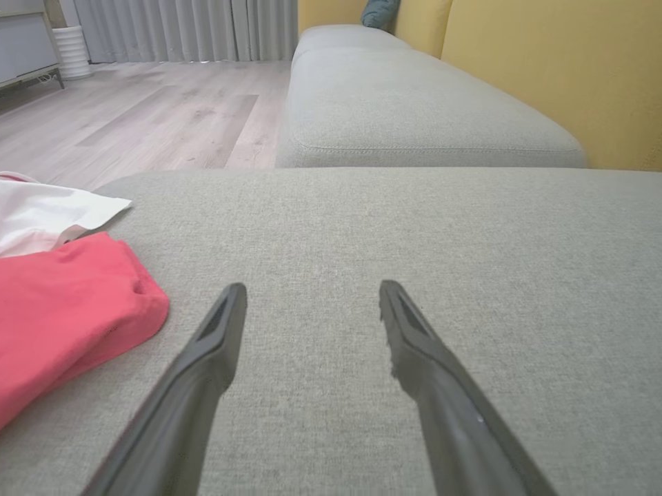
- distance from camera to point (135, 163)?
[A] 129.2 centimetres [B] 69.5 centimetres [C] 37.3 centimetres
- [A]
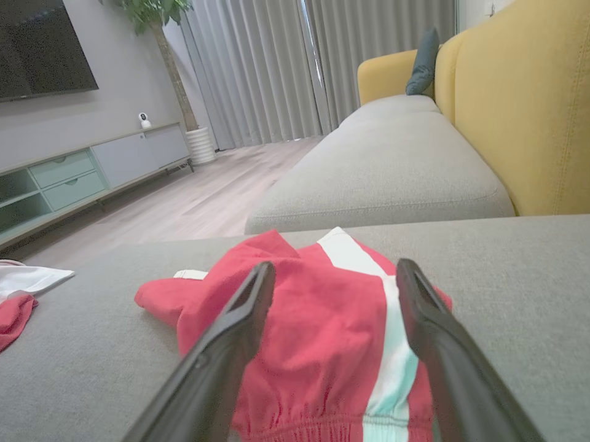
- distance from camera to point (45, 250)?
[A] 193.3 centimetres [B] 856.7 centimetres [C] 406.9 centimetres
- [A]
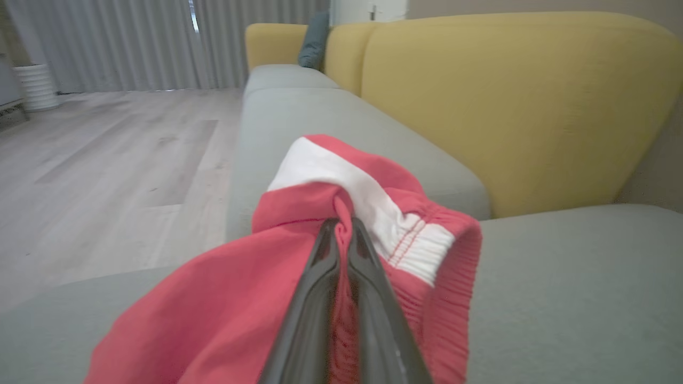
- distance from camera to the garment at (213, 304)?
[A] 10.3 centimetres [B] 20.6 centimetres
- [A]
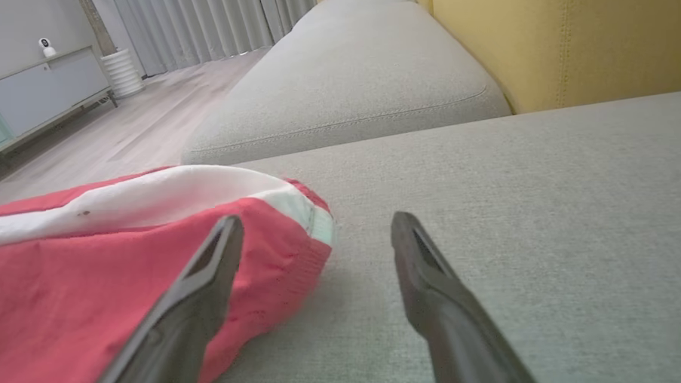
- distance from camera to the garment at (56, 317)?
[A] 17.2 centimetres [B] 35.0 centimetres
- [A]
